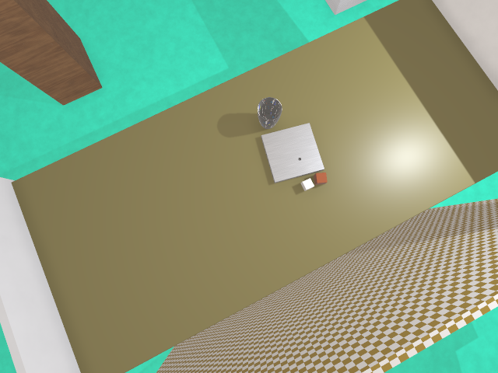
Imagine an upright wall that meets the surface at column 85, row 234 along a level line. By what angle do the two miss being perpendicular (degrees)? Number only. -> 0
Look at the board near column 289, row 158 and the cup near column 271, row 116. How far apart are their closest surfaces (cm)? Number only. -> 1.6
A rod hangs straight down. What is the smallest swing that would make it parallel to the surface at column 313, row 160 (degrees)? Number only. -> 90
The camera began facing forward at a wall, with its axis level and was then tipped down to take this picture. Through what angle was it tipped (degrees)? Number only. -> 80
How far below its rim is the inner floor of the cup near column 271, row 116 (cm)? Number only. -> 9.2
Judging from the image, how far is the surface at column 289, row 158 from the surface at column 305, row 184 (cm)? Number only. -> 10.0
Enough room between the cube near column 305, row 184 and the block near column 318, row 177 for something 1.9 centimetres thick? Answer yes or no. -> no
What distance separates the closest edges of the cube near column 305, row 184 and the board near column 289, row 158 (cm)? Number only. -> 1.7
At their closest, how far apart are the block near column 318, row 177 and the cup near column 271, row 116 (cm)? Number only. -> 20.0
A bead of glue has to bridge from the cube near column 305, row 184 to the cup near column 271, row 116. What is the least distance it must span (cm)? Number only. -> 20.0
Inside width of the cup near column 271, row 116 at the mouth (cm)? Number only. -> 7.2
